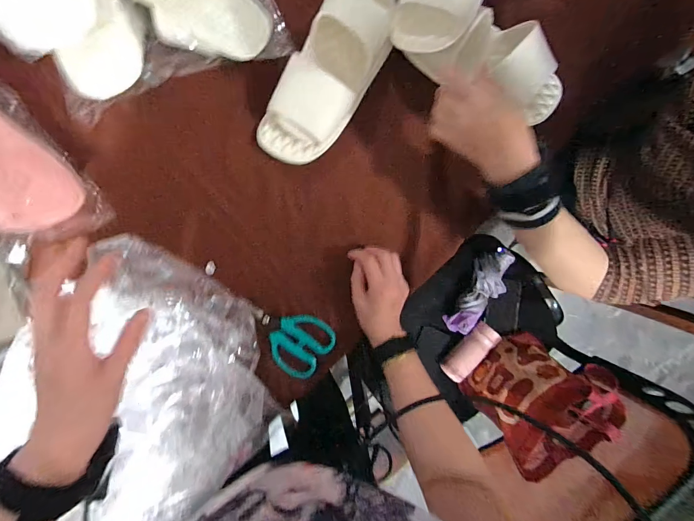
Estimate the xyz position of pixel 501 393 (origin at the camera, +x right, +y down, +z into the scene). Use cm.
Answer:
(33.4, 28.8, 72.9)

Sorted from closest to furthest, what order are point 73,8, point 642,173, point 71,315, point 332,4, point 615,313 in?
point 71,315 < point 73,8 < point 332,4 < point 642,173 < point 615,313

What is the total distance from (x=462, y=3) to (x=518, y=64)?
0.103 metres

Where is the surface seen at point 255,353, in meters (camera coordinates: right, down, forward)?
(-0.129, 0.132, 0.479)

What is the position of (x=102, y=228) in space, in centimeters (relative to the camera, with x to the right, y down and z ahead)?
(-30.8, -4.0, 42.4)

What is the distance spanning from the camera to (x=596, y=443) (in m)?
0.661

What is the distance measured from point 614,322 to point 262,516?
60.38 inches

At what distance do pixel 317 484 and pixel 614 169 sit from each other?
0.712 metres

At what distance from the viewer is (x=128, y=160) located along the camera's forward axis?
17.66 inches

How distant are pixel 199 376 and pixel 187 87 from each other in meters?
0.391

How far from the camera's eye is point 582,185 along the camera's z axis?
2.309ft

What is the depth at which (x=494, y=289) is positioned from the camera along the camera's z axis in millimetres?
799

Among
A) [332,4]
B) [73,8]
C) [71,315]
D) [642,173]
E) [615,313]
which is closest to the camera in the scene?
[71,315]

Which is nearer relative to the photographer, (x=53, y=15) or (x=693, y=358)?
(x=53, y=15)

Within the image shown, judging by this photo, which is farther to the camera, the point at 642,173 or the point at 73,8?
the point at 642,173

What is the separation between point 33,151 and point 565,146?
3.007 feet

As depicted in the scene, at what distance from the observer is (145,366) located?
1.505ft

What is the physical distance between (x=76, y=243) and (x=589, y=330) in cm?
165.3

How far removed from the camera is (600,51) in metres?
0.612

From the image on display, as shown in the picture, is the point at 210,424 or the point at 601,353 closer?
the point at 210,424

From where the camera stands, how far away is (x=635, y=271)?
41.7 cm

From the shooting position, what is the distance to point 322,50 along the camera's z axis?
1.393ft

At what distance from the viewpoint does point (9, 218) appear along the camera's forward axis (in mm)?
368
